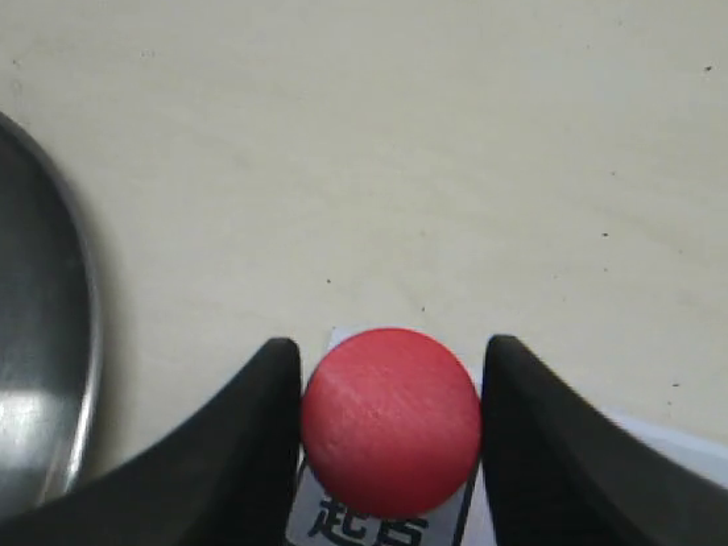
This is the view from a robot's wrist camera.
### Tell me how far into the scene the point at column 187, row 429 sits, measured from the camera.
8.5 cm

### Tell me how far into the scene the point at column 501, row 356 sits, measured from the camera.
10.8 cm

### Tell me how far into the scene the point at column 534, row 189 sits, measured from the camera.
24.2 cm

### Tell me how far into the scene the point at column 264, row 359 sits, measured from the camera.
10.7 cm

